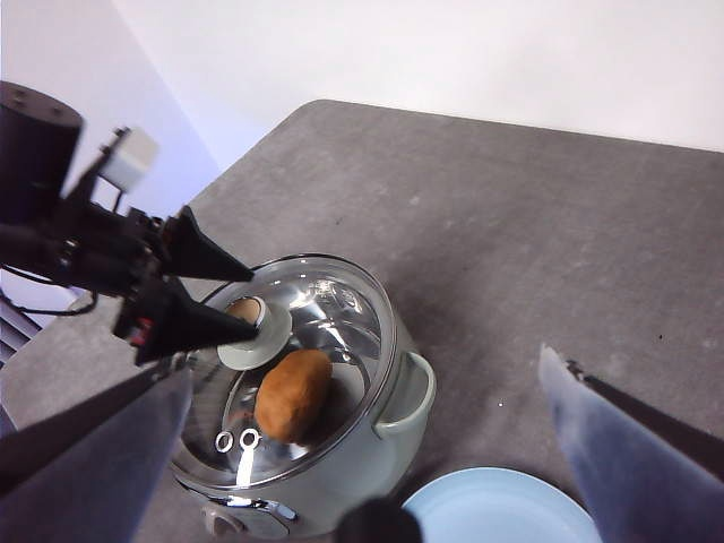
sideways move to the potato at [292, 390]	left 2.8 in
sideways move to the plate at [479, 503]	right 3.7 in
sideways move to the lid at [335, 302]	left 1.4 in
Camera frame vertical offset sign from the gripper axis for the potato at [292, 390]	down
